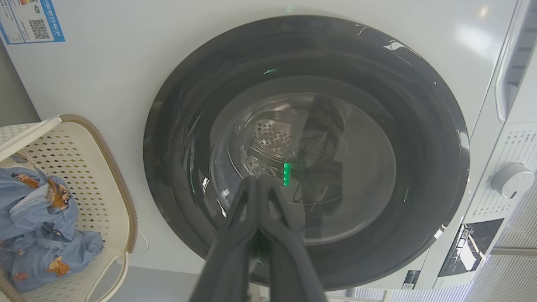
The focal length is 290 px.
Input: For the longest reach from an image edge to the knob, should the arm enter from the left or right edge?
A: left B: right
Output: A
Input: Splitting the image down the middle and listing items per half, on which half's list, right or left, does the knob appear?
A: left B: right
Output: B
